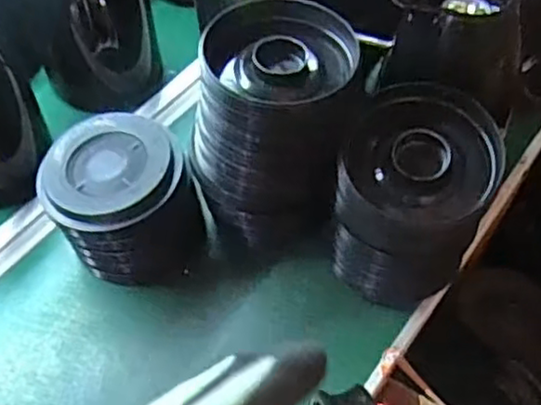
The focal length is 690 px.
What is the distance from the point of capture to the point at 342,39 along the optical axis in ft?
1.772

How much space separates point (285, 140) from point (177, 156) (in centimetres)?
9.4

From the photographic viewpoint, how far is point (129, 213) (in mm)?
557

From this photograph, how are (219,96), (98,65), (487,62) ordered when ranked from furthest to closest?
(98,65) → (487,62) → (219,96)

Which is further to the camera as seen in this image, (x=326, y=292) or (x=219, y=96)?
(x=326, y=292)

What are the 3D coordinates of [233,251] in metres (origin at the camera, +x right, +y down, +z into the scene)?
(-0.035, 0.046, 0.652)

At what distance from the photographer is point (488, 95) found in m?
0.604

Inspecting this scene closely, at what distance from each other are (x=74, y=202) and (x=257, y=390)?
1.230 ft

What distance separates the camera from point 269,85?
1.769 feet

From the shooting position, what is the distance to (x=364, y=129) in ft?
1.781

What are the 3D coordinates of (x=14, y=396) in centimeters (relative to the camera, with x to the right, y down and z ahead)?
(-21.1, 15.9, 56.5)

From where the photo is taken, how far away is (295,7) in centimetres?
54.5

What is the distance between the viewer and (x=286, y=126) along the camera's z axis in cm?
58.2

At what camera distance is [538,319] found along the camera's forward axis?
0.701 m

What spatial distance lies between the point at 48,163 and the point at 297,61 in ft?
0.772

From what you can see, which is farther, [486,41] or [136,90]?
[136,90]

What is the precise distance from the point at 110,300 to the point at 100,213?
0.338ft

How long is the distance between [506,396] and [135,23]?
54.6cm

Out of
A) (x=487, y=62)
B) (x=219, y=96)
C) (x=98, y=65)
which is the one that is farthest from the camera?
(x=98, y=65)

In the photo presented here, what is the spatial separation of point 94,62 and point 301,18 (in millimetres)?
279

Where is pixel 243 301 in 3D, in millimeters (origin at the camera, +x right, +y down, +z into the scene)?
(-25, 89, 619)

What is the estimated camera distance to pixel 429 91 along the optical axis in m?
0.538

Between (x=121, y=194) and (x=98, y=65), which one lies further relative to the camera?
(x=98, y=65)
